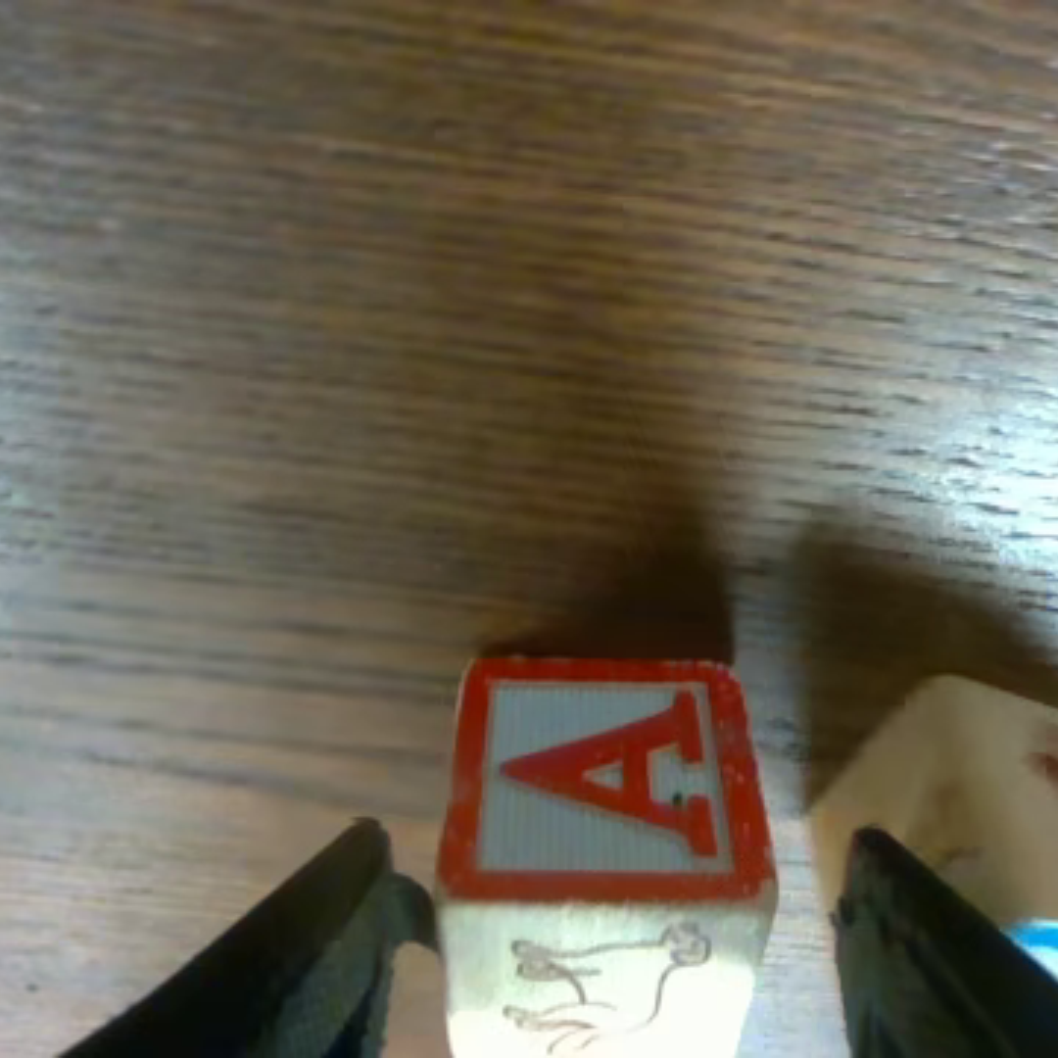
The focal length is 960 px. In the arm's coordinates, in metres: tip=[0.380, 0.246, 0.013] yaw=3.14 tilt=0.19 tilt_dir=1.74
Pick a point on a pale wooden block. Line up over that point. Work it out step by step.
Pale wooden block: pixel (606, 891)
Spot straight below the gripper: (612, 876)
Error right in the picture ≈ 0.000 m
Error up in the picture ≈ 0.011 m
Picture right, in the arm's axes = (cos(yaw), sin(yaw)) = (cos(3.14), sin(3.14)) = (-1.000, 0.002)
Picture up, in the arm's axes = (-sin(yaw), cos(yaw)) = (-0.002, -1.000)
Move = error right × picture right + error up × picture up = 0.000 × (-1.000, 0.002) + 0.011 × (-0.002, -1.000) = (0.000, -0.011) m
Target = tip + move = (0.380, 0.246) + (0.000, -0.011) = (0.380, 0.235) m
Distance to move = √(0.000² + (-0.011)²) = 0.011 m
Already lined up (within 0.02 m)? 0.011 < 0.02, so yes
